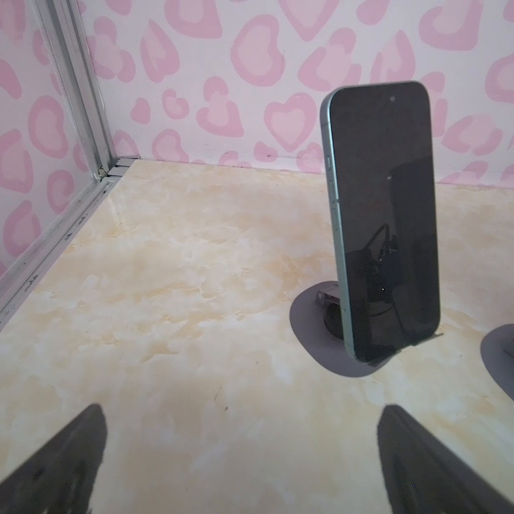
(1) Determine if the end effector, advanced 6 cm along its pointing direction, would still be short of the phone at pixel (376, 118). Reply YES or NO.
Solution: YES
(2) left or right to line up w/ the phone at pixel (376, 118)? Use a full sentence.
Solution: Horizontally, the phone at pixel (376, 118) is offset from the gripper to the right.
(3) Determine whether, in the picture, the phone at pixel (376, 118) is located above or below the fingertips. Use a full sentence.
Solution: In the picture, the phone at pixel (376, 118) is above the fingertips.
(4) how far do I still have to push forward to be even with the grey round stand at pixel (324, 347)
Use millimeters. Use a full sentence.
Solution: The approach depth from the fingertips to the grey round stand at pixel (324, 347) is about 109 mm.
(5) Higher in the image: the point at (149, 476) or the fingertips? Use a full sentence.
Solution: In the image, the fingertips appear higher than the point at (149, 476).
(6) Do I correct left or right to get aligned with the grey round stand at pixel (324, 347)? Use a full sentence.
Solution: In this image, the grey round stand at pixel (324, 347) sits on the gripper's right.
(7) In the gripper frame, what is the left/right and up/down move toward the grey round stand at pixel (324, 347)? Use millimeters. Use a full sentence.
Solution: The in-plane displacement from the gripper axis to the grey round stand at pixel (324, 347) amounts to 65 mm right and 74 mm down.
